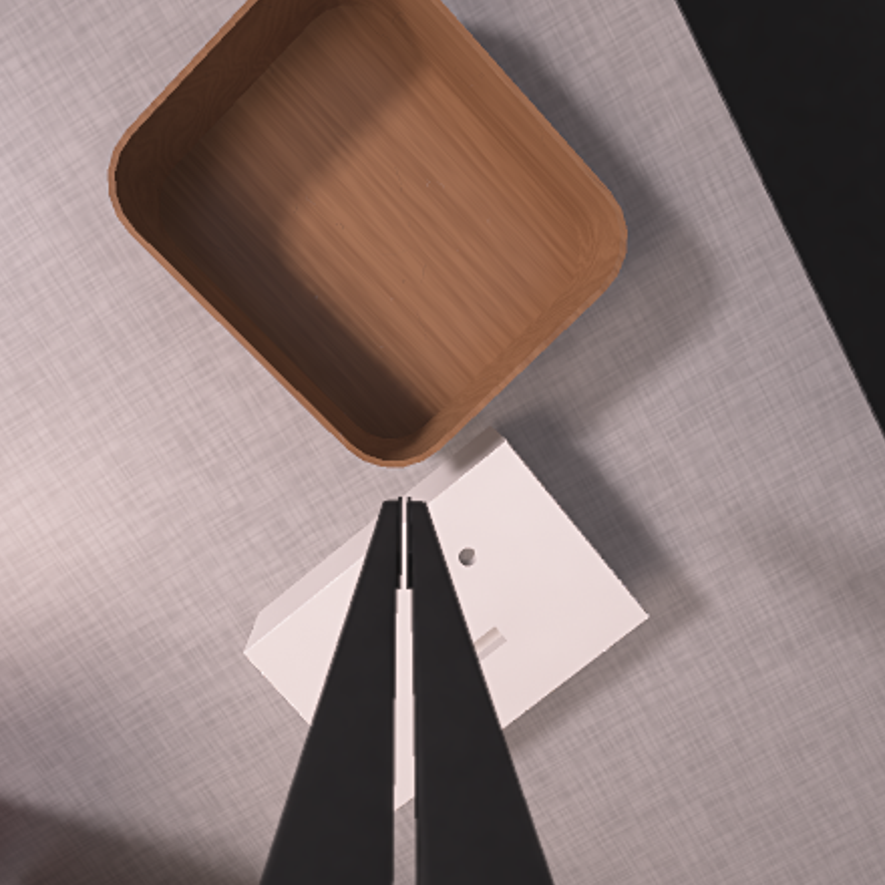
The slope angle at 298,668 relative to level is 0 degrees.
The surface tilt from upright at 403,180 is 90 degrees.
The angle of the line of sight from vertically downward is 12 degrees.
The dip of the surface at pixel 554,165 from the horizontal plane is 90 degrees.
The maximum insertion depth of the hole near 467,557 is 0.2 inches.
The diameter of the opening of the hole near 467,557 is 0.2 inches.
